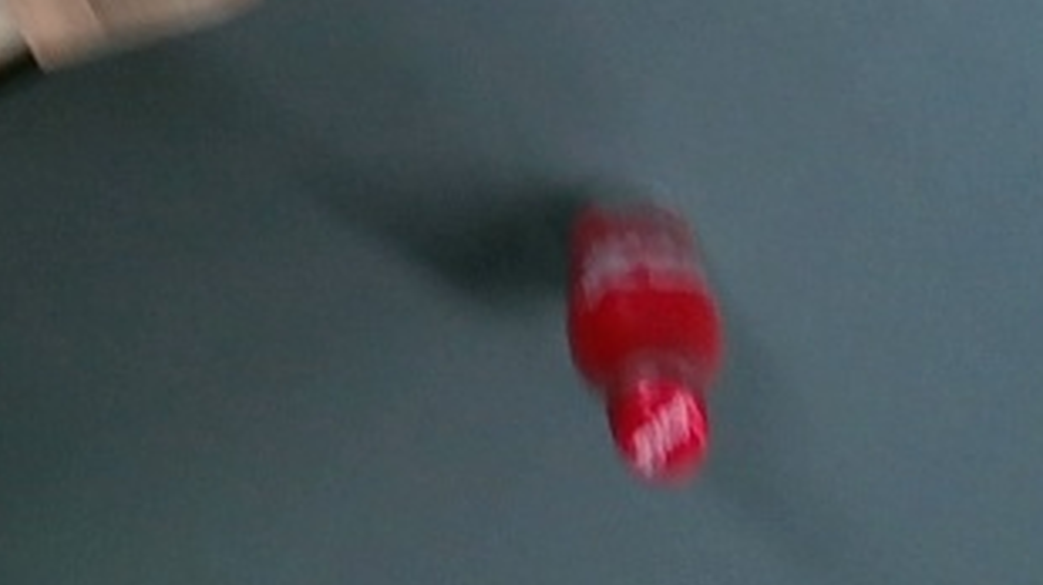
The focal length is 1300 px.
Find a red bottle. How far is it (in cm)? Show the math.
Location: (647, 341)
Endpoints: (570, 344), (721, 344)
Span in pixels = 721 − 570 = 151 px
True span ≈ 4.9 cm
Distance from the camera = focal length × true span / span in pixels = 1300 × 4.9 / 151 = 42.2 cm
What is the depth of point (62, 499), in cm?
62.6
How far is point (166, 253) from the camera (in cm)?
58.5
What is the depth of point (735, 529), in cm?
57.6
